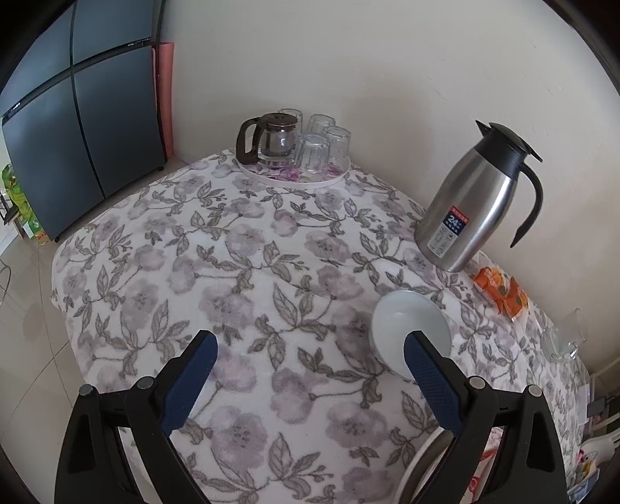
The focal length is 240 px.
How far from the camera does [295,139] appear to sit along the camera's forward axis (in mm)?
433

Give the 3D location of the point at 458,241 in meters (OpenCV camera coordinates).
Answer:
(0.247, -0.042, 0.334)

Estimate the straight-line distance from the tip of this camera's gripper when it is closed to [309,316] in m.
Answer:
0.169

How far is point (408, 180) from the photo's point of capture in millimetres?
509

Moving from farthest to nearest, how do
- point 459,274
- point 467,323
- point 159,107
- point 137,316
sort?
point 159,107 → point 459,274 → point 467,323 → point 137,316

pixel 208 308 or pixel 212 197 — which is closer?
pixel 208 308

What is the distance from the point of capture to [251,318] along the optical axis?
0.924 feet

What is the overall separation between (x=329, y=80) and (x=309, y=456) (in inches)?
28.72

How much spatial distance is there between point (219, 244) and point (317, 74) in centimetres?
51.1

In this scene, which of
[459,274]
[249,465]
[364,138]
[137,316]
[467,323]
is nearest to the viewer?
[249,465]

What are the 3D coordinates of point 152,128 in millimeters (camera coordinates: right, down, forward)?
(-835, -739, 903)

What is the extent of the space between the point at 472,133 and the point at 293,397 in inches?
21.99

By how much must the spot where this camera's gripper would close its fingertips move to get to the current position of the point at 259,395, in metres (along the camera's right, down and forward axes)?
(-0.054, 0.106, 0.098)

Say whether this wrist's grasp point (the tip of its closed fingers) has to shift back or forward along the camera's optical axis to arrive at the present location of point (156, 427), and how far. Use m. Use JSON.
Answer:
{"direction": "back", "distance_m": 0.085}

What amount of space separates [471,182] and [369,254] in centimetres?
20.6

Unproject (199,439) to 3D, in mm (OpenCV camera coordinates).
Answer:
(-117, 184, 183)

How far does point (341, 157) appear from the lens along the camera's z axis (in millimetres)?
495

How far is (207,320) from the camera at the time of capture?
270mm

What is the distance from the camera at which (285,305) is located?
30.0 centimetres

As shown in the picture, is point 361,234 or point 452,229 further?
point 361,234

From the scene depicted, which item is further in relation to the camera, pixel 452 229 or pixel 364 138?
pixel 364 138

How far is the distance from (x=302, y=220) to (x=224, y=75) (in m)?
0.752

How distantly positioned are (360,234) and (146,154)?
4.205 feet

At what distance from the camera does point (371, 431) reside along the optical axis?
0.217 meters

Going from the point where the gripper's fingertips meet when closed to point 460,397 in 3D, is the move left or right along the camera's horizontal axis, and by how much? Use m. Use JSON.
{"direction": "right", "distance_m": 0.051}

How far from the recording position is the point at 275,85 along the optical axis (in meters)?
0.563

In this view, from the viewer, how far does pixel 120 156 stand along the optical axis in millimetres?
854
